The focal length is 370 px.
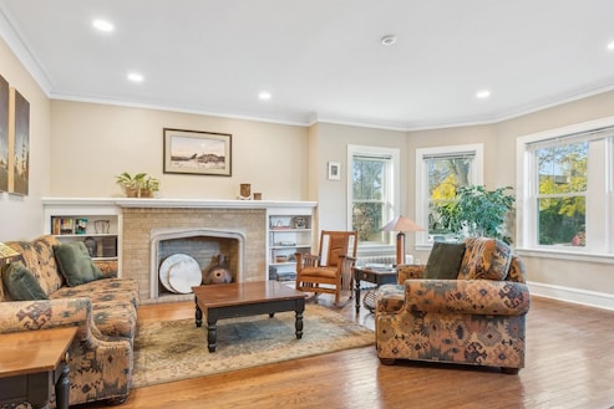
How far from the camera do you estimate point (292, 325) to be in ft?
11.9

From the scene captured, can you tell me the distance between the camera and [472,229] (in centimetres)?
545

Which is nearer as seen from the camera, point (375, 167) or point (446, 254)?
point (446, 254)

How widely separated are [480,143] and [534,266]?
2.01 meters

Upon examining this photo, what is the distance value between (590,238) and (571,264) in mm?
418

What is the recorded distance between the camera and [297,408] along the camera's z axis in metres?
2.07

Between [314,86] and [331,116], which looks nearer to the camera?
[314,86]

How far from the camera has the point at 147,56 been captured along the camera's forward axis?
3.73 m

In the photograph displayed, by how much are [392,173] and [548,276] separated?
2690 millimetres

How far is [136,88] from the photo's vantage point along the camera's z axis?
4611 millimetres

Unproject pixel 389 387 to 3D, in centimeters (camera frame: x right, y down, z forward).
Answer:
(54, 120, 235)

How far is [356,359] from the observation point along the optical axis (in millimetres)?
2803

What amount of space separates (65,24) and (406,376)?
390 cm

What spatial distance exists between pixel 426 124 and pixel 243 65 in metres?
3.46

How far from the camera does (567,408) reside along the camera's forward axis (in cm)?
212

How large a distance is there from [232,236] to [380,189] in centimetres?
265

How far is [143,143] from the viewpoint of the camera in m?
5.01

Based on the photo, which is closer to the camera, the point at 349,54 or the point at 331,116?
the point at 349,54

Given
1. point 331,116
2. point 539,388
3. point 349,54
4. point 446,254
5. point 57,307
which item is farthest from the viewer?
point 331,116

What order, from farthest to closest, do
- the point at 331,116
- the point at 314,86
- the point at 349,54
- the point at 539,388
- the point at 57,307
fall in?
the point at 331,116, the point at 314,86, the point at 349,54, the point at 539,388, the point at 57,307

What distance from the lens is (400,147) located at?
6.30 metres

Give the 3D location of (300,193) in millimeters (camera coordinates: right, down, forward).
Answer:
(-107, -170, 5933)

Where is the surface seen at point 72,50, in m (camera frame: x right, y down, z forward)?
(-2.26, -1.48, 3.59)
